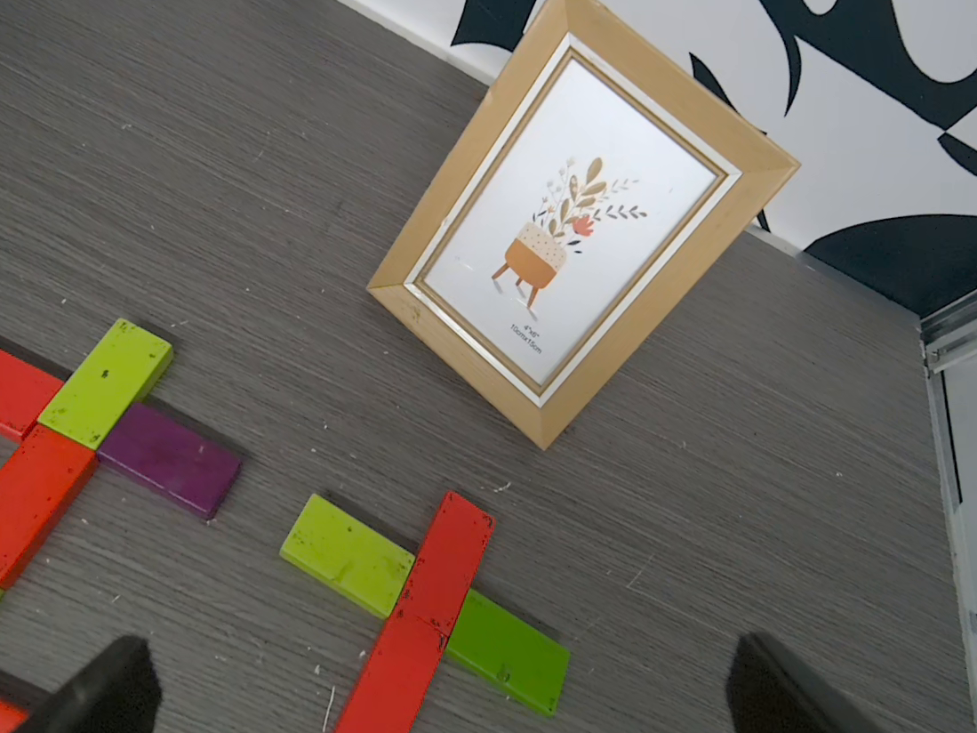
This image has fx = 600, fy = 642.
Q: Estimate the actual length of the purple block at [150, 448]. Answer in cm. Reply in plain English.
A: The maximum extent of the purple block at [150, 448] is roughly 6.0 cm.
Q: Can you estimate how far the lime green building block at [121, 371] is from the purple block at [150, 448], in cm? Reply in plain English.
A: The estimated distance from the lime green building block at [121, 371] to the purple block at [150, 448] is 4.1 cm.
